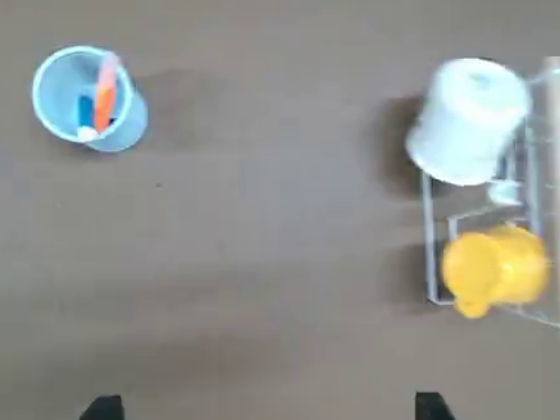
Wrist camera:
- the point at (x=223, y=62) z-depth: 573mm
- Euclidean the point at (x=171, y=67)–the point at (x=27, y=320): 328mm
- the point at (x=341, y=82) distance from viewpoint: 577mm
- the point at (x=10, y=307) distance from viewpoint: 563mm
- the point at (x=27, y=320) z distance from camera: 563mm
- the point at (x=171, y=67) distance to camera: 570mm
- the point at (x=317, y=343) depth from viewpoint: 574mm
